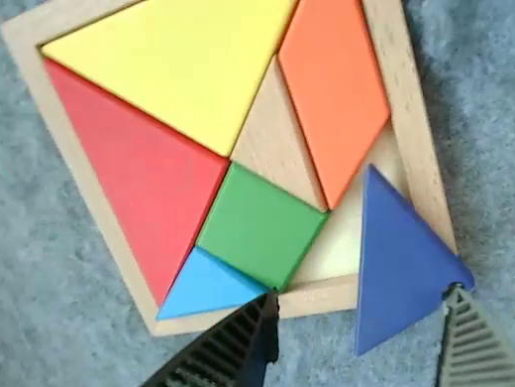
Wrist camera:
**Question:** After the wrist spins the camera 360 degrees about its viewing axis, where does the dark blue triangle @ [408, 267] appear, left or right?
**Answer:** Right

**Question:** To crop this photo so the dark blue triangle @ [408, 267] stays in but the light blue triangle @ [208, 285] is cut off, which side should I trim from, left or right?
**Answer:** Left

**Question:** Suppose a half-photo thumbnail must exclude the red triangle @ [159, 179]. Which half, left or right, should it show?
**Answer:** Right

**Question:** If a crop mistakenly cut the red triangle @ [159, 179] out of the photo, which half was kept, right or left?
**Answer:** Right

